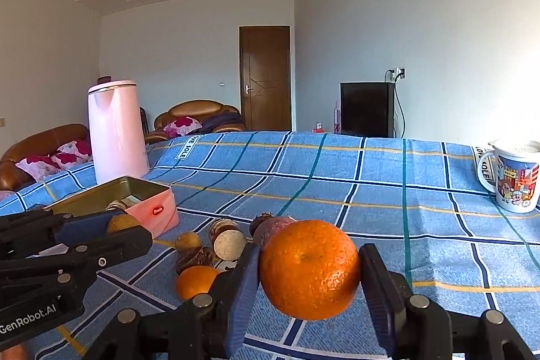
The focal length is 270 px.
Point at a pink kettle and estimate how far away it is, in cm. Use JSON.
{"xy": [117, 142], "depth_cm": 43.6}
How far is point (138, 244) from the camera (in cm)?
12.7
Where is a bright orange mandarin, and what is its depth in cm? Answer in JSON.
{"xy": [308, 262], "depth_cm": 10.1}
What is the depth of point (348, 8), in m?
2.172
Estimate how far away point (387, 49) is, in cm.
173.9
